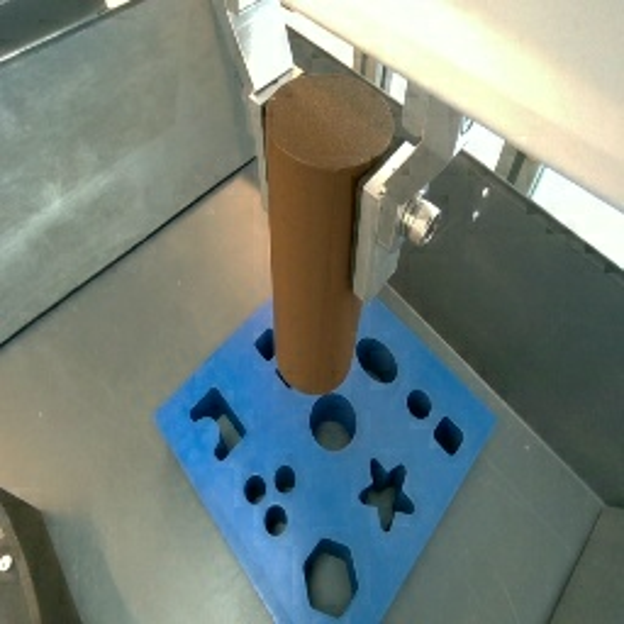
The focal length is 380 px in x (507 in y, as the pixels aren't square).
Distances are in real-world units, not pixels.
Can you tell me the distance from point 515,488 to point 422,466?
0.376 ft

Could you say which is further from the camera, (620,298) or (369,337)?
(369,337)

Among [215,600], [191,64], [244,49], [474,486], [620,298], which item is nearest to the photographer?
[244,49]

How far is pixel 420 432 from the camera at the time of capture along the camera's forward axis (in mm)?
343

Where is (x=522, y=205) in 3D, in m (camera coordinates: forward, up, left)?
(0.324, 0.068, -0.187)

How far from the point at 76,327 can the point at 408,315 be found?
40.0cm

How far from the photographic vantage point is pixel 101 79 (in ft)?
1.511

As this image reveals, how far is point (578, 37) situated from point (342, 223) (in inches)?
2.60

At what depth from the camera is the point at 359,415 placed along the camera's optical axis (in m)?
0.351

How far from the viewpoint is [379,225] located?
0.356ft

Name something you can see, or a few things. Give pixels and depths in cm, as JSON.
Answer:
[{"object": "peg", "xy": [325, 232], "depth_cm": 11.9}]

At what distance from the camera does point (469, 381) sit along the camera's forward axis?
16.50 inches

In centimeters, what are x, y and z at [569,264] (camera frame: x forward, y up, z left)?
(31.3, 3.0, -21.9)

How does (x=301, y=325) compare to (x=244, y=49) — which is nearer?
(x=244, y=49)

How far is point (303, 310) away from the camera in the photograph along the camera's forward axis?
14.2cm

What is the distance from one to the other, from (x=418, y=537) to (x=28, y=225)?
48.4 centimetres

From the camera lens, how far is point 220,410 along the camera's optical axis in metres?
0.394

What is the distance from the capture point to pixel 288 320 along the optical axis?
15.0 cm
